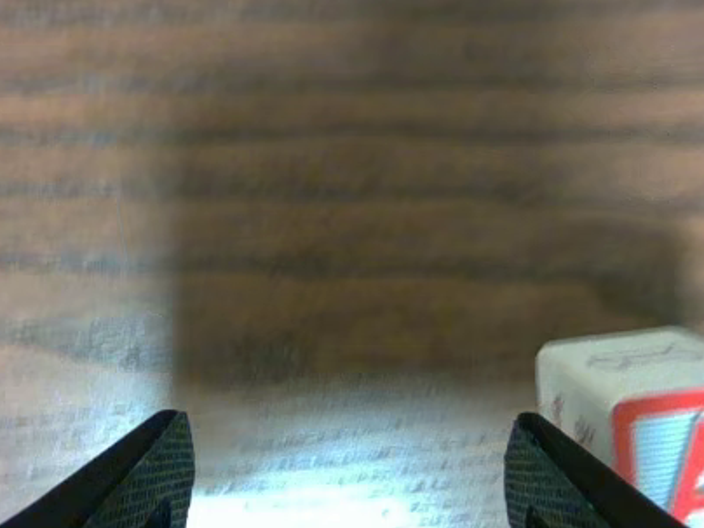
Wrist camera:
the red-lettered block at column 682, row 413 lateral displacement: Right by 2.0 in.
